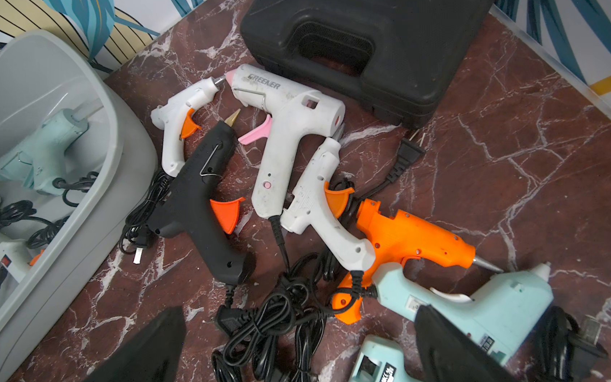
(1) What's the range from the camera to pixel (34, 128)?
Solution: around 40 cm
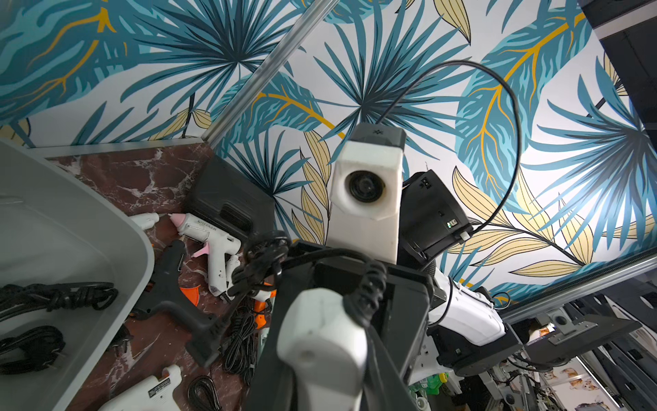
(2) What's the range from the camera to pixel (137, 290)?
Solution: around 32 cm
